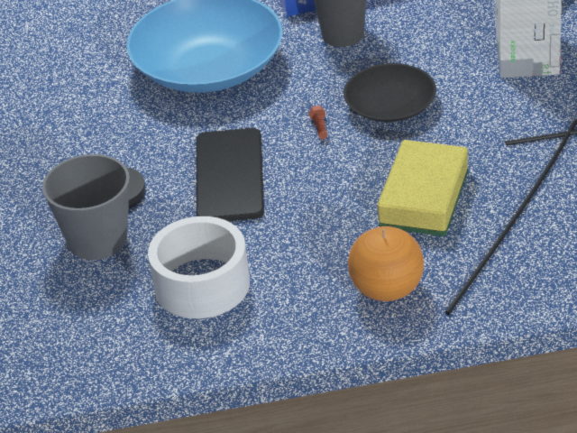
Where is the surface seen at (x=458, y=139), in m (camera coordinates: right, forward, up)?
(0.178, 1.884, 0.081)

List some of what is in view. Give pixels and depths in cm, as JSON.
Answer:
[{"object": "bolt", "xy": [318, 120], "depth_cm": 190.8}, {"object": "phone", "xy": [230, 174], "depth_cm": 185.8}]

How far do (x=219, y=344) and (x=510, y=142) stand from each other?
399 mm

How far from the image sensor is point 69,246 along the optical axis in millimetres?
1789

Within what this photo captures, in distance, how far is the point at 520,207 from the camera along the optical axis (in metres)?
1.79

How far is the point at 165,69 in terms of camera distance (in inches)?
79.28

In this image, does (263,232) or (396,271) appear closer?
(396,271)

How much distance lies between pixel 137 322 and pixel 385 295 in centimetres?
23.9

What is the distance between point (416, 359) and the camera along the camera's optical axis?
5.431 ft

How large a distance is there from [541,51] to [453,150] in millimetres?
189

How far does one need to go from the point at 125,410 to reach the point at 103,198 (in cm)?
26.7

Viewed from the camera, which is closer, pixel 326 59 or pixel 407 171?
pixel 407 171

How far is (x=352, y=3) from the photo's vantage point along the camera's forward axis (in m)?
1.98

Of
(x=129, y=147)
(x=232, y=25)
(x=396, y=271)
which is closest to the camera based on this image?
(x=396, y=271)

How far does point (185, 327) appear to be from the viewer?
170.4 centimetres

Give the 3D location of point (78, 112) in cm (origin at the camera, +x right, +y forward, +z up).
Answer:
(-23.0, 197.5, 11.4)

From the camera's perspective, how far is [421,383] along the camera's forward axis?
2562mm

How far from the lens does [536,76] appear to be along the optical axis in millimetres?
1955
